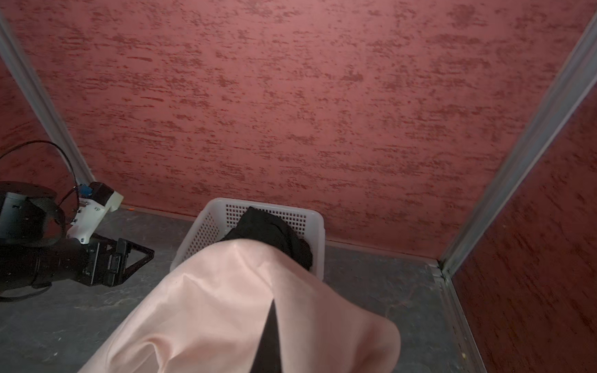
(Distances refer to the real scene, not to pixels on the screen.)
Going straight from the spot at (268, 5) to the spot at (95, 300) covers 29 inches.
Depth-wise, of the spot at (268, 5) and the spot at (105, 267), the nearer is the spot at (105, 267).
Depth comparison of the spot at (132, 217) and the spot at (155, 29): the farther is the spot at (132, 217).
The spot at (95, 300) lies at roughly 22 inches from the camera.
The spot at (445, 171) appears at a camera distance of 22 inches.
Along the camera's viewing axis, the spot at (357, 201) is 26 inches out.
